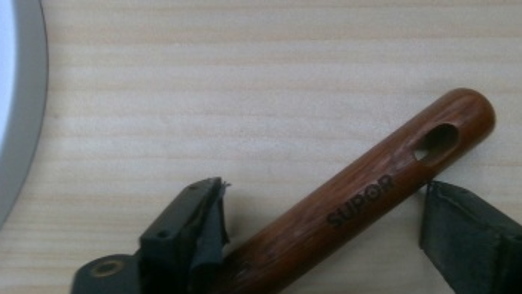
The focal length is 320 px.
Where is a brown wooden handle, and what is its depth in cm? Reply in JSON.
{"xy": [367, 189], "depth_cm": 8.8}
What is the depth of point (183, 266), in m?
0.07
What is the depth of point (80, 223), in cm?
11.5
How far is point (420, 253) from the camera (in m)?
0.12
